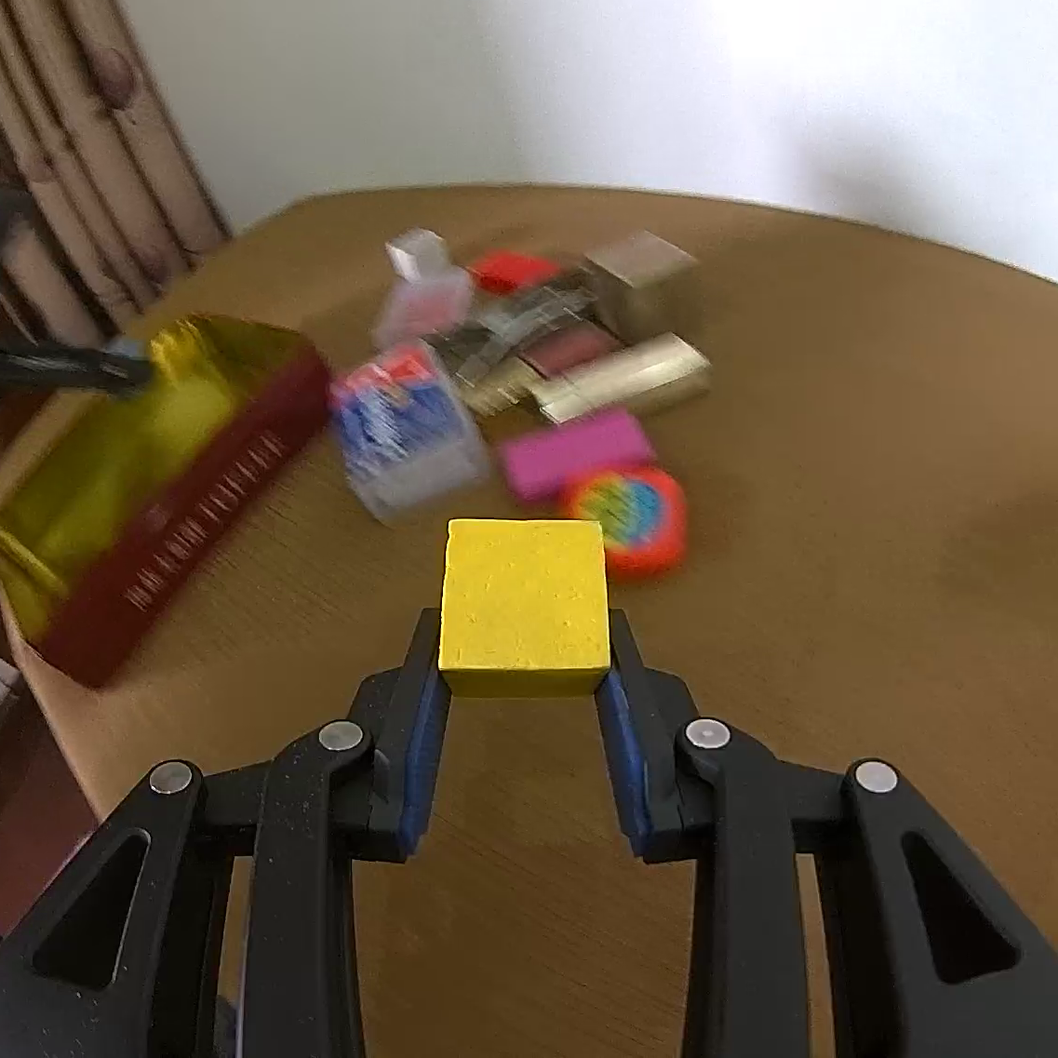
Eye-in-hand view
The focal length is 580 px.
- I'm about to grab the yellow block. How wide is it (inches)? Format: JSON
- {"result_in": 1.2}
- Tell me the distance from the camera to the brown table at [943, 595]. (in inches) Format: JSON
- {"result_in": 8.2}
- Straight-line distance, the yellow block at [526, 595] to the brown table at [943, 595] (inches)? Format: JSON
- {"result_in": 8.5}
